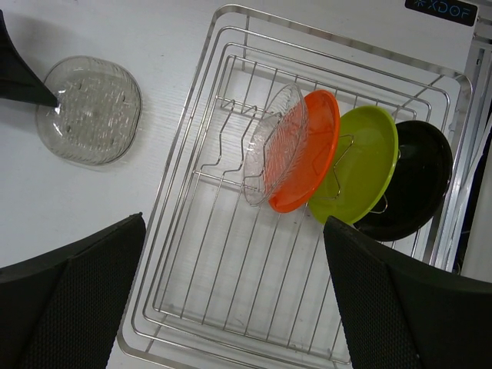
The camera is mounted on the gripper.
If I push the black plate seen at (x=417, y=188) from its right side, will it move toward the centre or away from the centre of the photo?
toward the centre

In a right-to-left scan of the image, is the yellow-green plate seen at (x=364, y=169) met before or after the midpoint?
before

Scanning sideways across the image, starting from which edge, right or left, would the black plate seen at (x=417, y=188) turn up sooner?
right

